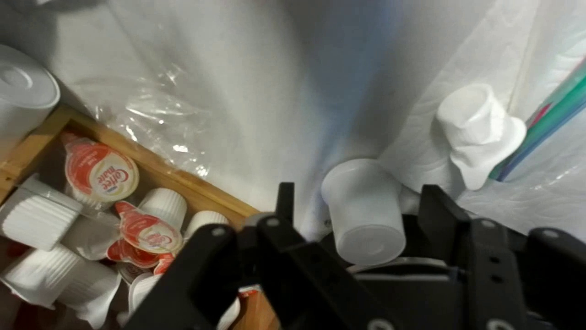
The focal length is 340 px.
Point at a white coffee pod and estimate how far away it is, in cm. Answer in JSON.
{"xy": [368, 211], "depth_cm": 17.3}
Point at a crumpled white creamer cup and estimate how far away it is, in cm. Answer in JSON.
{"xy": [474, 123], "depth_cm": 15.0}
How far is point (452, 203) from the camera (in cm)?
14.0
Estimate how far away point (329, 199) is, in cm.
20.1
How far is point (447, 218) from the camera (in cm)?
13.8
